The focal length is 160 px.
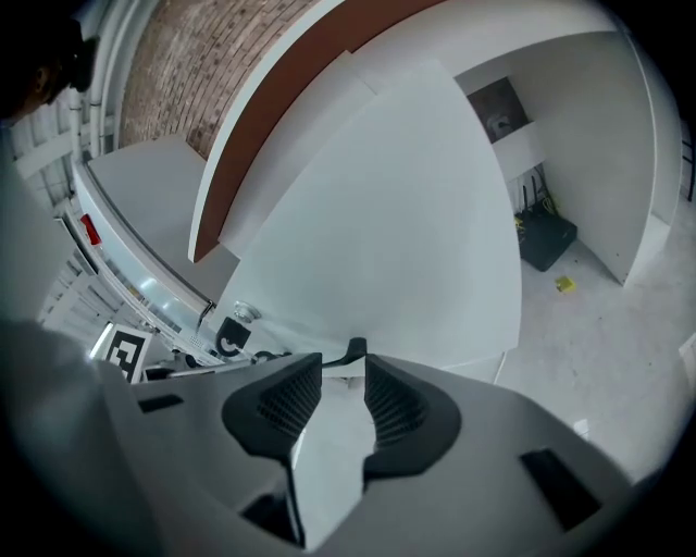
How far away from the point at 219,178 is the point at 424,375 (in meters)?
0.234

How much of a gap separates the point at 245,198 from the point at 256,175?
0.125 feet

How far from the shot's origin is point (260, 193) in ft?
0.597

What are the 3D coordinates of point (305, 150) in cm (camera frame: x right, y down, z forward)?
(-4.4, -12.8, 14.4)

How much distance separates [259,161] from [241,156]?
28 millimetres

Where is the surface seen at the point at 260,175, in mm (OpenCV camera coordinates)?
(-105, -119, 168)

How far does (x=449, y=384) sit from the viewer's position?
0.063 meters

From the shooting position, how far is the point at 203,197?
0.130 m

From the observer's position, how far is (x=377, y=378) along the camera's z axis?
9.2 cm

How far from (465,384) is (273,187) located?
9.57 inches

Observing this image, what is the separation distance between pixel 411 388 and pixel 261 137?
0.241m

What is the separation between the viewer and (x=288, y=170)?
15.9cm

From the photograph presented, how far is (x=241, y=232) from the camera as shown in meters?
0.227

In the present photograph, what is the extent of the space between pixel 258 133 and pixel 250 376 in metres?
0.201

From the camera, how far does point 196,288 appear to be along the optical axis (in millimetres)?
387

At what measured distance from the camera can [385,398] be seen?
0.084m

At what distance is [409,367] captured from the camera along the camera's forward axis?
8.6 centimetres

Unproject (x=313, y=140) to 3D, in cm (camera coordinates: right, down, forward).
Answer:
(-3.4, -13.4, 13.7)
